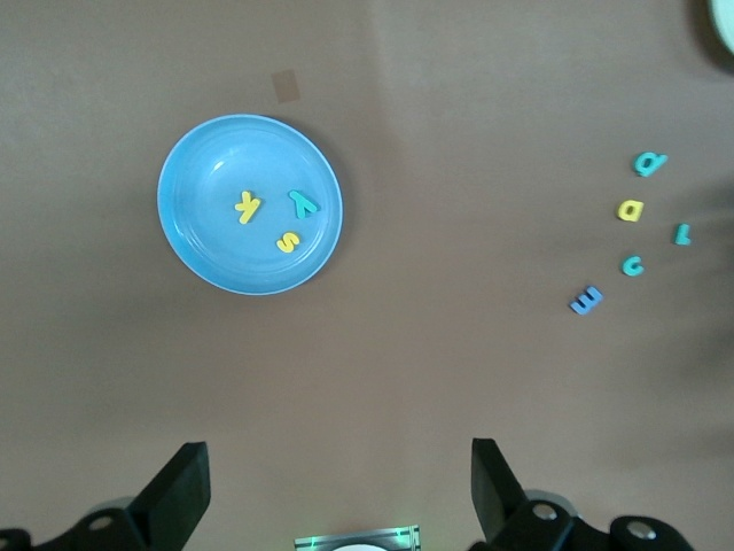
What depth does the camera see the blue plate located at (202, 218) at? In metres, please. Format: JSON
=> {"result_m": 0.496}
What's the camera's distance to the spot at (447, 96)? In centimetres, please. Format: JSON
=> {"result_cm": 47.4}
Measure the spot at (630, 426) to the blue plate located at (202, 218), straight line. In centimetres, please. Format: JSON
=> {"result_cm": 65.0}
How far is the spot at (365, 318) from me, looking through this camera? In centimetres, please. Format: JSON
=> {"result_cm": 56.0}
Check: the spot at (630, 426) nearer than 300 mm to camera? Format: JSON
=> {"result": false}
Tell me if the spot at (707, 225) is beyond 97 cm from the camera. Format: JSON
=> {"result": false}
